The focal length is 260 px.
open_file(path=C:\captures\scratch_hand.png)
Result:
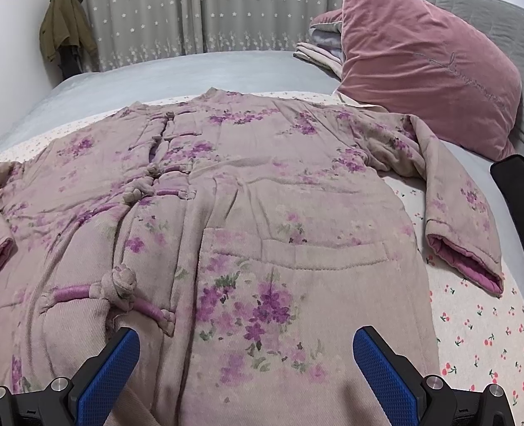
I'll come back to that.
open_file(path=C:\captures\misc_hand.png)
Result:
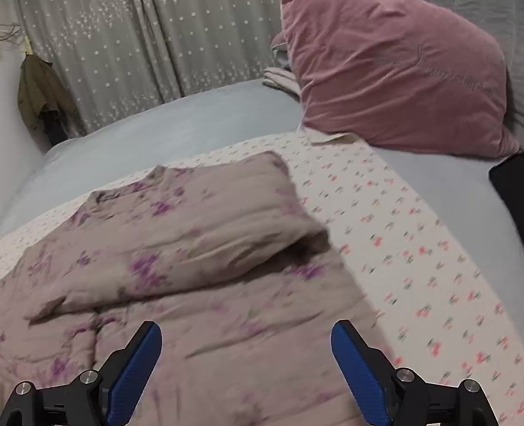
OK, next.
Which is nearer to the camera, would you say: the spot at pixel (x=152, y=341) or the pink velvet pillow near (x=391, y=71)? The spot at pixel (x=152, y=341) is closest.
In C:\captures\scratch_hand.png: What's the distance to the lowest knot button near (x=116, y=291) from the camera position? It's about 11.2 centimeters away.
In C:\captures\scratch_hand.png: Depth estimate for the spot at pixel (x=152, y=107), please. The depth is 46.9 centimeters.
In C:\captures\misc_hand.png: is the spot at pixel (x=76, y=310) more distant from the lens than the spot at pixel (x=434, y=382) yes
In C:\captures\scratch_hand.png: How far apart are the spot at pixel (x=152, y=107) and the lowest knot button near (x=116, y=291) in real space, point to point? Somewhere around 46.7 centimeters.
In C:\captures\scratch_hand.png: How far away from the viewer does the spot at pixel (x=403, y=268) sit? 19.3 centimeters, roughly.
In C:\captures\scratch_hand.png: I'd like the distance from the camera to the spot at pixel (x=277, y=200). It's 24.3 centimeters away.
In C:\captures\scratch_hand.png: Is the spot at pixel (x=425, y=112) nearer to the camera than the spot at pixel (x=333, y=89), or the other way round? Looks like the spot at pixel (x=425, y=112).
